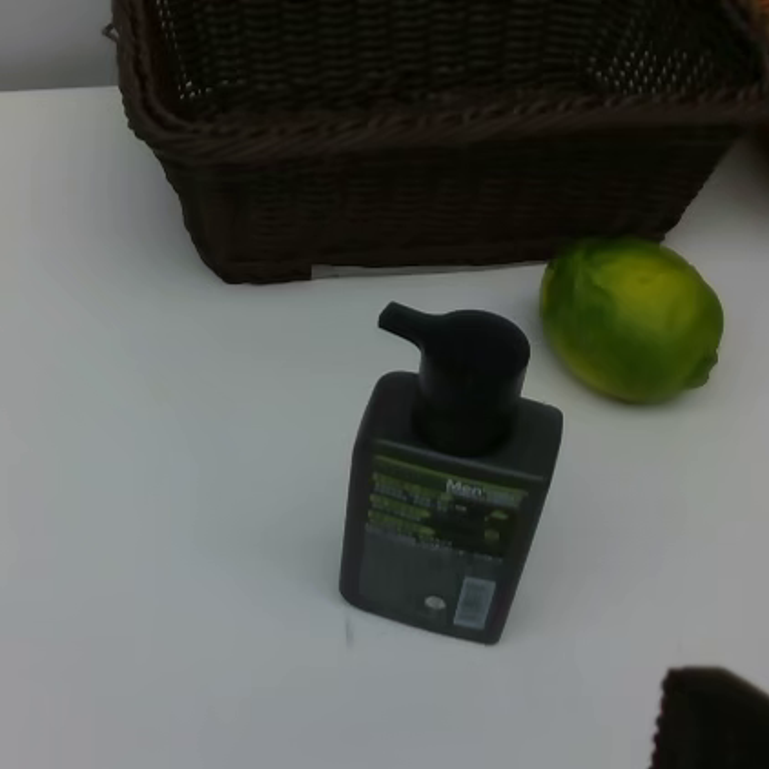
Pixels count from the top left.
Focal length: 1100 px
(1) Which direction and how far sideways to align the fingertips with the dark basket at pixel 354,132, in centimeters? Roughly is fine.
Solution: right 4 cm
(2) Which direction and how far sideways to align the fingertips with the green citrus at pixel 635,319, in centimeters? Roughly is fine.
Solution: right 15 cm
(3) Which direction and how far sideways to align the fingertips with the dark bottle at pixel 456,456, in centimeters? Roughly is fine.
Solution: right 6 cm
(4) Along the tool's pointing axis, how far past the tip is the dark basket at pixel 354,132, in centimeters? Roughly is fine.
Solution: roughly 37 cm
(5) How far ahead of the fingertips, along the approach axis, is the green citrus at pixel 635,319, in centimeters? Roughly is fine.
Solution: roughly 34 cm
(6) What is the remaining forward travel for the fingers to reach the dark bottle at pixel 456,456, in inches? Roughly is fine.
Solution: roughly 8 in
